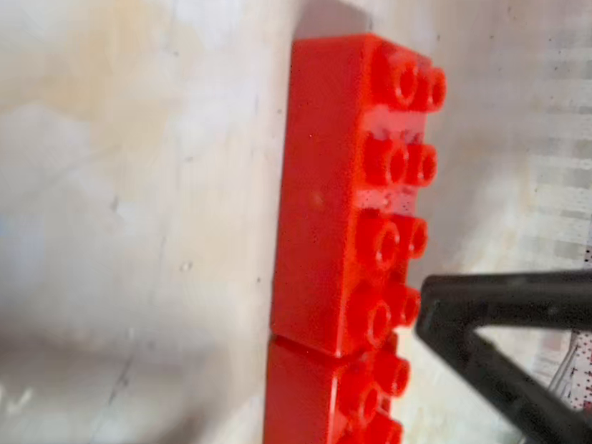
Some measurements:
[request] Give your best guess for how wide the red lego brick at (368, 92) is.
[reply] about 3.1cm
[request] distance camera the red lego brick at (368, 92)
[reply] about 9.5cm
